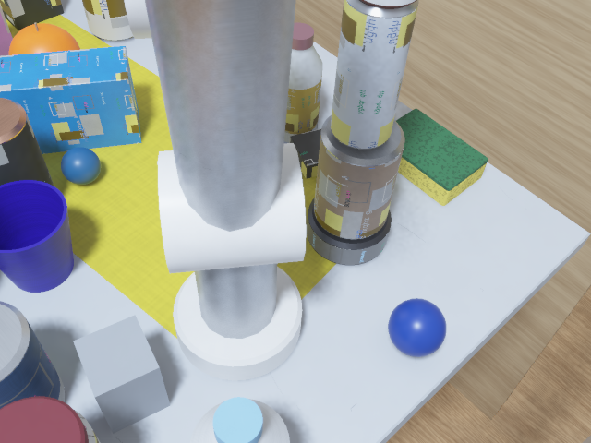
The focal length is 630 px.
Query: How far back from the lens is the cup at (21, 226)?
Result: 0.608 m.
Query: distance from camera to the box at (63, 95)?
Result: 0.657 m.
Query: What's the distance to pixel (340, 149) from the camera position?
Result: 0.530 m.
Query: Is the block at (123, 373) nearer the camera than pixel (575, 433) is?
Result: Yes.
Query: Which is farther away in this picture, pixel (241, 368) or pixel (528, 223)?
Result: Pixel (528, 223).
Query: Give me the depth of pixel (72, 64).
Result: 0.669 m.
Query: Please report the distance between the lens and pixel (448, 310).
Result: 0.603 m.
